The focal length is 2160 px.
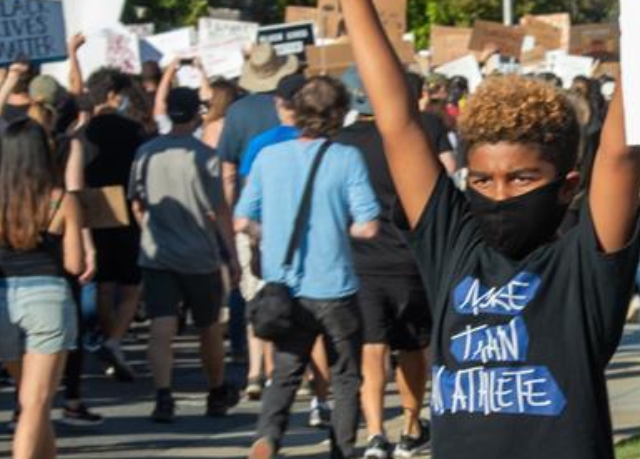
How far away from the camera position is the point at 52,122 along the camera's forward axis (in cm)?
1391

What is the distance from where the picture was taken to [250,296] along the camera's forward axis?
42.5 feet

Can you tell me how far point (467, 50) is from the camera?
28152 millimetres

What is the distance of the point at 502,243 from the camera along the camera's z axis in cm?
415

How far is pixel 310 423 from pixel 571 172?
870cm

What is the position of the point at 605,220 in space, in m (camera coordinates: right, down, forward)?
(0.53, -0.02, 4.03)

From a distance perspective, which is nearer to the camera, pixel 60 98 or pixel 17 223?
pixel 17 223

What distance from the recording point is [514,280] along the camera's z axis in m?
4.12

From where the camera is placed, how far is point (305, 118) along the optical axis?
33.2ft

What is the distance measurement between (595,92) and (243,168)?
10.5ft

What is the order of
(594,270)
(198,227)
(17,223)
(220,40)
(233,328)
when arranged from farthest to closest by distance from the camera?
1. (220,40)
2. (233,328)
3. (198,227)
4. (17,223)
5. (594,270)

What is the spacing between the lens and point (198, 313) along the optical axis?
42.0 feet

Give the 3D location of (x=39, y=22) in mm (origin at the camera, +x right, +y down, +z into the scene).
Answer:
(-2235, -1646, 17221)

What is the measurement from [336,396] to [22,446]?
1.51 meters

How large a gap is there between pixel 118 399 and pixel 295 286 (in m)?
4.06

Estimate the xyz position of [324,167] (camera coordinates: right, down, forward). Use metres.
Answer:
(0.02, -0.29, 10.15)

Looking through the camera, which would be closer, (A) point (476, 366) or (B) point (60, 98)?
(A) point (476, 366)

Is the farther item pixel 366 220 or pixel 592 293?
pixel 366 220

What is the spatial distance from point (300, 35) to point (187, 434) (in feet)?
29.3

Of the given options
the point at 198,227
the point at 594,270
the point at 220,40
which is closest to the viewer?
the point at 594,270

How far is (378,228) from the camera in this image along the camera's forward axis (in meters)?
10.4

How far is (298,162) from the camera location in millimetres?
10215

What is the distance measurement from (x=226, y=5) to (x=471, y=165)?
157ft
